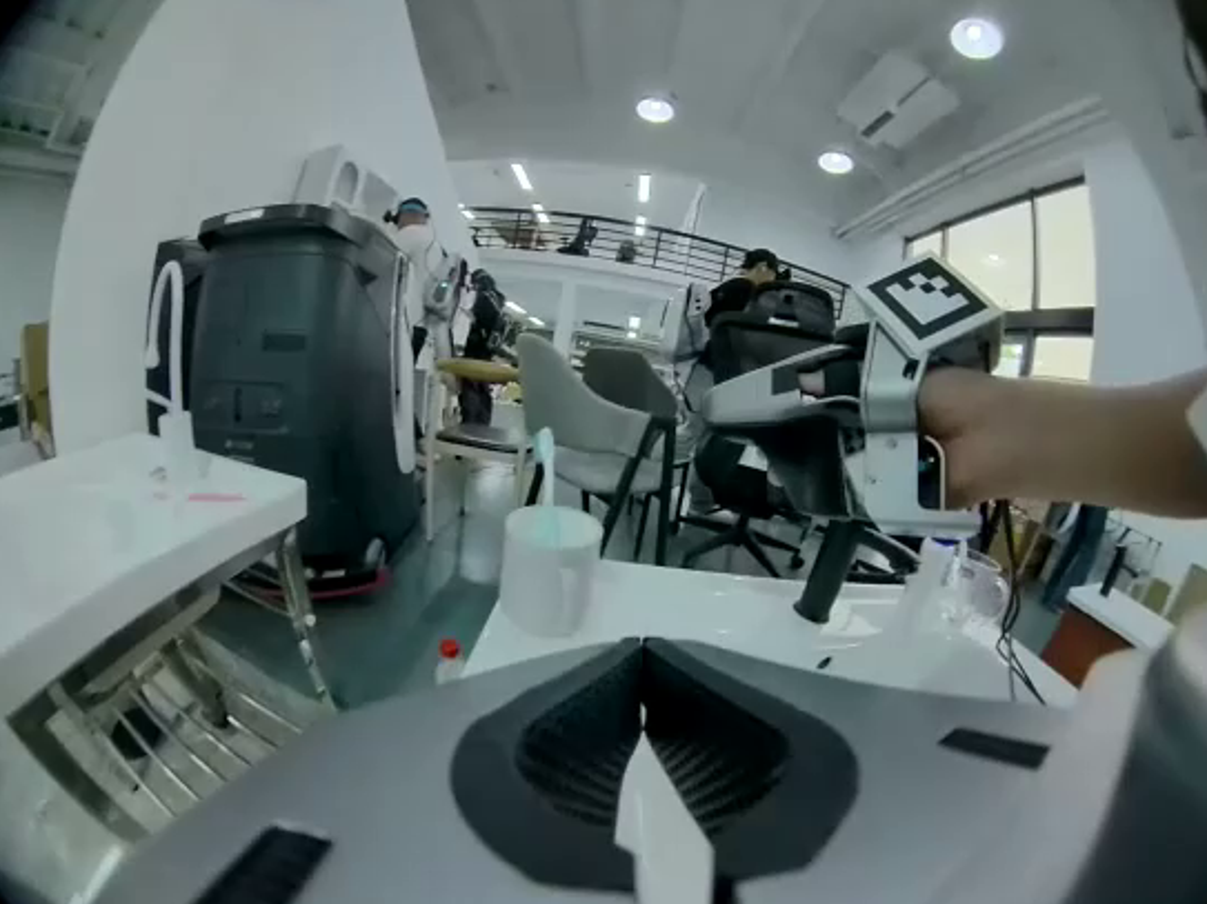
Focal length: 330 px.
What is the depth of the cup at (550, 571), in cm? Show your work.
True span ≈ 7.1 cm
Edge pixels: (503, 567), (592, 575)
Span in the image = √((592 − 503)² + (575 − 567)²) = 89 px
Distance = focal length × true span ÷ span in the image = 330 × 7.1 ÷ 89 = 26.3 cm
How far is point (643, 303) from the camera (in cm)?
582.7
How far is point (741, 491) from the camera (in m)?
1.203
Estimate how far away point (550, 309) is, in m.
5.665
